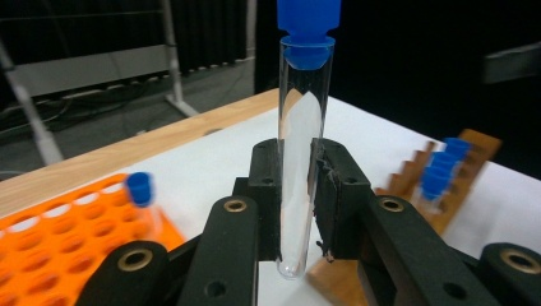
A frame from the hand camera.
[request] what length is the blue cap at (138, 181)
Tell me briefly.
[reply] 0.021 m.
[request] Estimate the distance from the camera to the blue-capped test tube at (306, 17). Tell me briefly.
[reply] Somewhere near 0.057 m.
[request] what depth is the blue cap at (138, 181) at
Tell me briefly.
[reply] Its depth is about 0.171 m.
